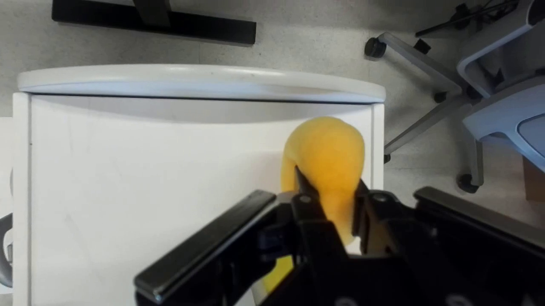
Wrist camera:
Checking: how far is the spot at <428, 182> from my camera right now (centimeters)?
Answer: The camera is 124 centimeters from the spot at <428, 182>.
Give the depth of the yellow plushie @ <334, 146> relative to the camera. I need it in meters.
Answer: Roughly 0.16 meters from the viewpoint.
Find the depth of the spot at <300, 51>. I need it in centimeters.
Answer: Depth: 108 centimeters.
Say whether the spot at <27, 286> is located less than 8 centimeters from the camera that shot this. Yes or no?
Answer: No.
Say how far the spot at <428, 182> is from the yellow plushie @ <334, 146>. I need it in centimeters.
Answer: I'd say 123 centimeters.
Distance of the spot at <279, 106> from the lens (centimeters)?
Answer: 23 centimeters, roughly.
